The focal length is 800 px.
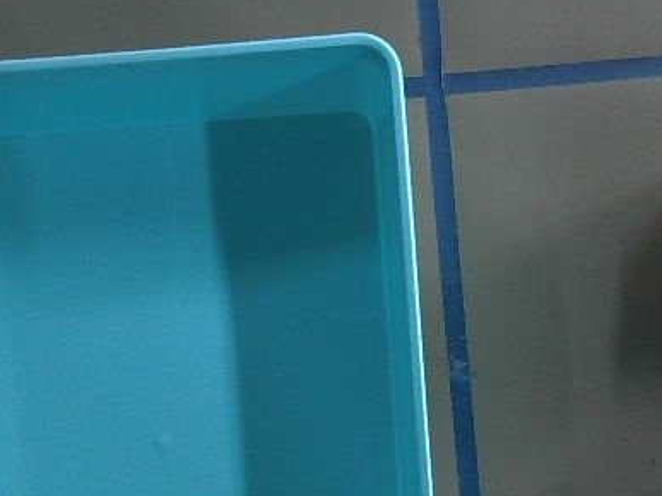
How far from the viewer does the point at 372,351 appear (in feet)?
1.23

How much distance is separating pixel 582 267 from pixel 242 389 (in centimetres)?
17.1

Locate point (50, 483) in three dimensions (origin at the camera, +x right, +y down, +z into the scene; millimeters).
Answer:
(-132, 111, 386)

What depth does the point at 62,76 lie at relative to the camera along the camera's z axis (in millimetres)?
291

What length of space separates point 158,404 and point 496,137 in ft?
0.67

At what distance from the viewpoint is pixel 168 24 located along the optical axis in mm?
380

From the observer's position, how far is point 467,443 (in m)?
0.38

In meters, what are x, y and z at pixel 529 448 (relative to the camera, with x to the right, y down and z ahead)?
(0.094, 0.096, 0.374)

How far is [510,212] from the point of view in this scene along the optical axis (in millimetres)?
372

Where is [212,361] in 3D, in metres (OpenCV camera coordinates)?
(-0.055, 0.054, 0.380)

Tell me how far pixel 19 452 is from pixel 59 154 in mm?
142

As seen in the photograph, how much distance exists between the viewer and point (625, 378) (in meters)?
0.37

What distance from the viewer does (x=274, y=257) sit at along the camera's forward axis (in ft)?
1.24

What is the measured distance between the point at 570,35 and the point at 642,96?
0.147 ft

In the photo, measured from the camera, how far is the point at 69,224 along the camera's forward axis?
0.38m

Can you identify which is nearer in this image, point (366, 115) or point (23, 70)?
point (23, 70)

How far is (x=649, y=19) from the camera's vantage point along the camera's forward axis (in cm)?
36.7

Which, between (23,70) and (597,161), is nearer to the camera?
(23,70)

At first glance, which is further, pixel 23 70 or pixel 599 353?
pixel 599 353

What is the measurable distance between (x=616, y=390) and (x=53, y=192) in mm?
282

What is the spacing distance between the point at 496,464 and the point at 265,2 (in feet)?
0.80
